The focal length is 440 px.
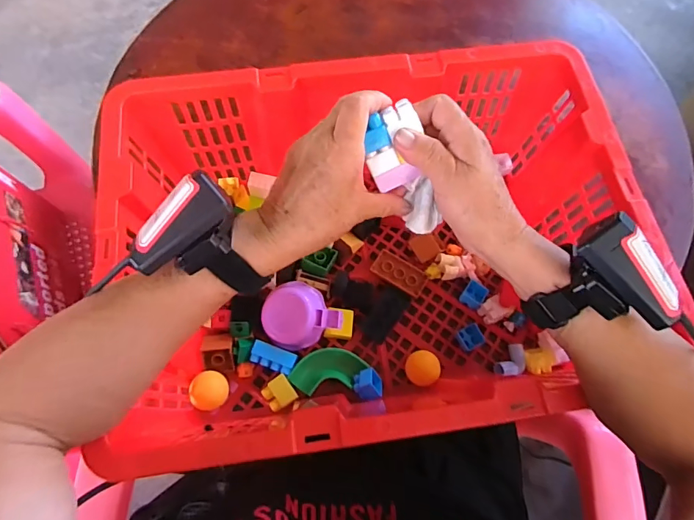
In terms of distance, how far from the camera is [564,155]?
44.8 centimetres

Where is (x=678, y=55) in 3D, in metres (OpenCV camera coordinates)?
(1.008, -0.624, 1.320)

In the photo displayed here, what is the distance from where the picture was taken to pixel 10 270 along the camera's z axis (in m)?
0.510

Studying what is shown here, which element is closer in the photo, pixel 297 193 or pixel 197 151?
pixel 297 193

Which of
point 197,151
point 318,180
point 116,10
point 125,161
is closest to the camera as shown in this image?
point 318,180

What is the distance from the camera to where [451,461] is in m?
0.453

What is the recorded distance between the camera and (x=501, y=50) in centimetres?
45.1

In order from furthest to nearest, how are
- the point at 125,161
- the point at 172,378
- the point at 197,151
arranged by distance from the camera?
the point at 197,151
the point at 172,378
the point at 125,161

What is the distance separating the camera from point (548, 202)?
494 mm

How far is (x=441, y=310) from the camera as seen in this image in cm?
49.7

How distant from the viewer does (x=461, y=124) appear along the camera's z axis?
30.5 cm

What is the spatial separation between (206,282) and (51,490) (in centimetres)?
14.2

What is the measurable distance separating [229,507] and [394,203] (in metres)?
0.285

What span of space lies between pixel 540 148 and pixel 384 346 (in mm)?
285

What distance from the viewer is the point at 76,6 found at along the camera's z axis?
4.415 feet

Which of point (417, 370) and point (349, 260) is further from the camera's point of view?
point (349, 260)

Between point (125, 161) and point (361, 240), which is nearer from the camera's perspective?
point (125, 161)

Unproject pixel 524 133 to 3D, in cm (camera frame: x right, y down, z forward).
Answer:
(21.2, -15.2, 51.9)

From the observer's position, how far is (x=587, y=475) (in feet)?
1.401

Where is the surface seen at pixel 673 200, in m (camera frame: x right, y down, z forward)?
(0.420, -0.077, 0.559)

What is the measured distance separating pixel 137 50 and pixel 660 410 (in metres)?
0.736

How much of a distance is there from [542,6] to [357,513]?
0.739 metres

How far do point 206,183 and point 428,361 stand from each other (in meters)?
0.297
